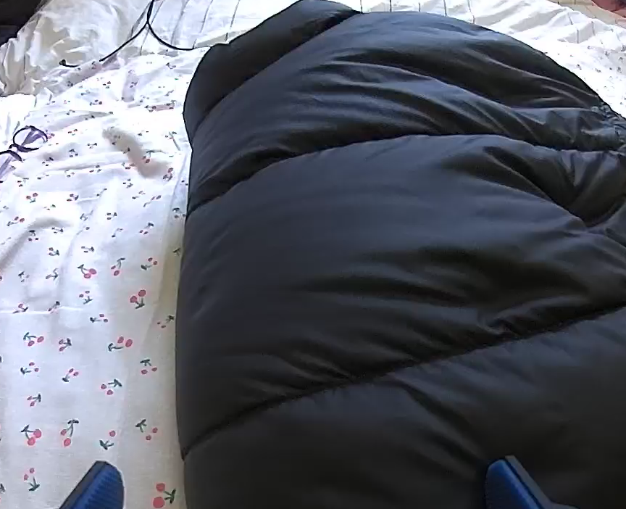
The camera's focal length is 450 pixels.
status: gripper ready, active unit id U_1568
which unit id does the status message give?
the active unit id is U_1568.
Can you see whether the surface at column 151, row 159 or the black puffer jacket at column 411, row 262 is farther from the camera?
The surface at column 151, row 159 is more distant.
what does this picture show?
a dark, puffy quilted item lies on white bedding with a cherry print, with two blue gripper tips at the bottom edge.
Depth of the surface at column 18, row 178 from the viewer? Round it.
Somewhere near 42cm.
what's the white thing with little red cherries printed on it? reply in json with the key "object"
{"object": "bedsheet"}
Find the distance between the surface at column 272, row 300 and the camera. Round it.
Depth: 15cm.
